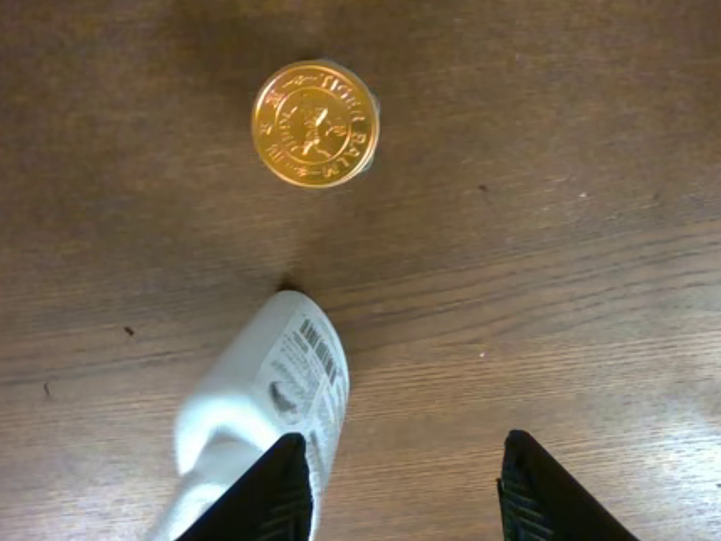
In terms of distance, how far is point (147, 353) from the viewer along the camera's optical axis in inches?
9.89

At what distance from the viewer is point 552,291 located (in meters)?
0.23

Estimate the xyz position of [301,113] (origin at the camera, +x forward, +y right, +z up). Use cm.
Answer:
(17.2, -1.8, 4.9)

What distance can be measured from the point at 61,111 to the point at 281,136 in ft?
0.37

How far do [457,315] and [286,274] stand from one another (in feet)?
0.25

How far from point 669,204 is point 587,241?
3.8 centimetres

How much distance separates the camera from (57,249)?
242mm

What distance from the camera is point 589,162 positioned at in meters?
0.22

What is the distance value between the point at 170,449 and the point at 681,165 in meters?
0.26

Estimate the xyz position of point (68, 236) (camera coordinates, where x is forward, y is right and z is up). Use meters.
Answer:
(0.241, -0.122, 0.015)

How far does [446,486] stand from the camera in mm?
259

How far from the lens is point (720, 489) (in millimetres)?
252

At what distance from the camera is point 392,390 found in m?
0.25

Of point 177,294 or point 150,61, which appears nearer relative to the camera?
point 150,61

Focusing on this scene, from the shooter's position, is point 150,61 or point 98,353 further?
point 98,353

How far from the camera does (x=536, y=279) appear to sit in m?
0.23

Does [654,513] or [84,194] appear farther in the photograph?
[654,513]

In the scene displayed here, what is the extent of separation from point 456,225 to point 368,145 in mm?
71

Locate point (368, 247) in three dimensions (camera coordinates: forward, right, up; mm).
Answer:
(234, 4, 10)

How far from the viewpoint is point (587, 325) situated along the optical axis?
236 mm

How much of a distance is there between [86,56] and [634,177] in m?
0.23
